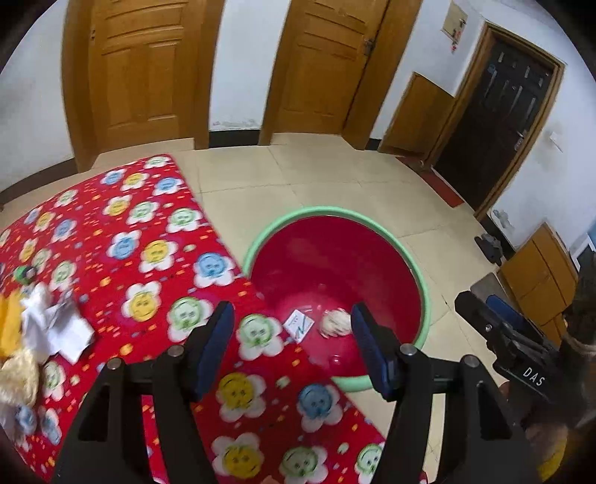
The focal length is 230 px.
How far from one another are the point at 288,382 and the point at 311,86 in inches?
74.23

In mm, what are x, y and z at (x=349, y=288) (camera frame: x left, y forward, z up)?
(-103, 422, -80)

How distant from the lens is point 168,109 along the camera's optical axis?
115.6 centimetres

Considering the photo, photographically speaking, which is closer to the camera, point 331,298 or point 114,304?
point 114,304

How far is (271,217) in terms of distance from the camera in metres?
1.074

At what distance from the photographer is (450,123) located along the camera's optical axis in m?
1.752

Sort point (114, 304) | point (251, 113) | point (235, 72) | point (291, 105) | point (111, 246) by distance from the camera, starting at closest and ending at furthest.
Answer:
1. point (114, 304)
2. point (111, 246)
3. point (235, 72)
4. point (251, 113)
5. point (291, 105)

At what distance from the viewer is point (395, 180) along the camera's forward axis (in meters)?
1.670

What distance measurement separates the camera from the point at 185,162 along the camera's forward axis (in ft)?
3.964

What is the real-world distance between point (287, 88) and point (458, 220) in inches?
68.38

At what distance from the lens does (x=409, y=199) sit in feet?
5.006

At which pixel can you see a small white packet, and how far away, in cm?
[298, 324], 44.3 cm

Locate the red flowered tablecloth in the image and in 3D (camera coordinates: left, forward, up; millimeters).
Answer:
(123, 260), at (168, 177, -14)

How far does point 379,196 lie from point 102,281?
1.527 meters

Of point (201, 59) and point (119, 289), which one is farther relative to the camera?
point (201, 59)

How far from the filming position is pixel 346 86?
156.4 cm

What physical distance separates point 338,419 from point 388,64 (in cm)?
205.2

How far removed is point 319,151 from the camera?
1.635 m

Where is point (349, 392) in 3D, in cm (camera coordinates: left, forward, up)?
(-5.1, 18.2, -13.9)

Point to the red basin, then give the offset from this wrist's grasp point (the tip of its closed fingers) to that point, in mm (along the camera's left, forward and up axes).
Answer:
(335, 260), offset (-69, 257, 10)

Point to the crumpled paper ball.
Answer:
(336, 322)
